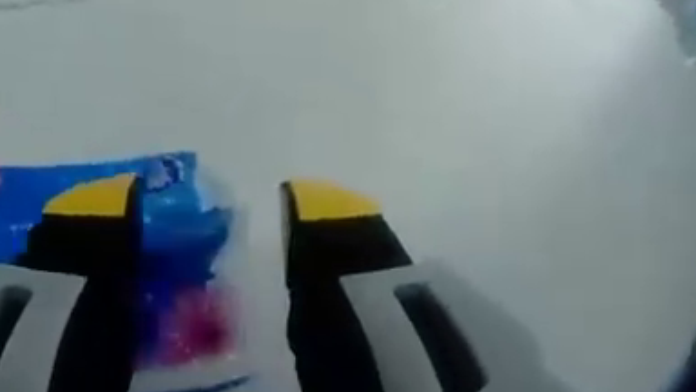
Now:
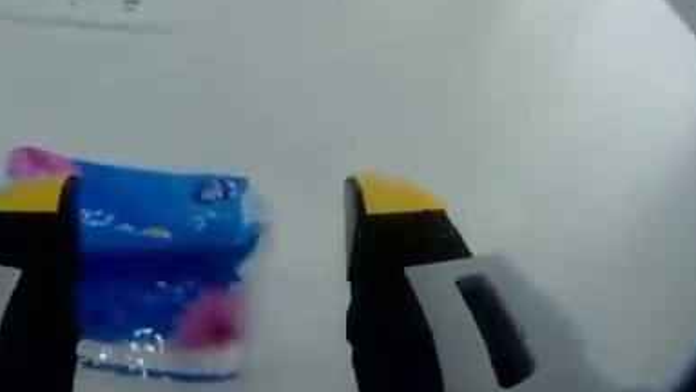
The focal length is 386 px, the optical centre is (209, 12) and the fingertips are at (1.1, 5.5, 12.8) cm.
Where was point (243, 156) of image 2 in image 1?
[182, 131]
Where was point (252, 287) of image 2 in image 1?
[235, 283]
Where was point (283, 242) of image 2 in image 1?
[255, 227]
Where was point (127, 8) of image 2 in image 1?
out of view
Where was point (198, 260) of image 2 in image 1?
[167, 260]
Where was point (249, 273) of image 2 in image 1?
[224, 268]
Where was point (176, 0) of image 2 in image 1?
out of view
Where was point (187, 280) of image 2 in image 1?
[157, 285]
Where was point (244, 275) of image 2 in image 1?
[218, 271]
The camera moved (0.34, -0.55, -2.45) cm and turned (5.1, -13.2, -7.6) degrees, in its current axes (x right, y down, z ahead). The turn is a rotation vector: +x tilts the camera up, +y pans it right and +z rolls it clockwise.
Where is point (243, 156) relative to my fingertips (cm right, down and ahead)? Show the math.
Match in image 1: (182, 131)
Lens distortion: too large to triangulate
Estimated depth ≈ 20.5 cm
Right of the camera ≈ 1.9 cm
Down from the camera ≈ 8.1 cm
From the fingertips = (right, down, depth) - fingertips = (1.9, 8.1, 20.5) - (1.1, 5.5, 12.8) = (0.8, 2.6, 7.7) cm
Would the fingertips close on that exact spot? no
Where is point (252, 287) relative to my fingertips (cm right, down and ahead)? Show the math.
Match in image 1: (235, 283)
Lens distortion: too large to triangulate
Estimated depth ≈ 14.4 cm
Right of the camera ≈ 2.0 cm
Down from the camera ≈ 12.7 cm
From the fingertips = (right, down, depth) - fingertips = (2.0, 12.7, 14.4) - (1.1, 5.5, 12.8) = (0.9, 7.2, 1.6) cm
Would the fingertips close on that exact spot? no
